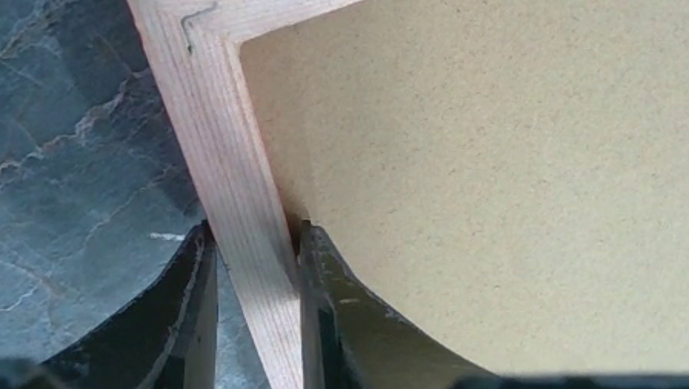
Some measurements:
Depth of pixel column 71, row 94 from the viewer? Reply in plain English.
124 millimeters from the camera.

Which one is closer to the lens, pixel column 580, row 220 or pixel column 316, row 308, in this image? Reply in plain English.
Pixel column 316, row 308 is nearer the lens.

Distance from camera to pixel column 96, row 108: does it exceed 280 millimeters? Answer yes or no.
no

Along the viewing direction, how far away is pixel column 53, row 34? Reply in plain English.
Estimated at 117 millimeters.

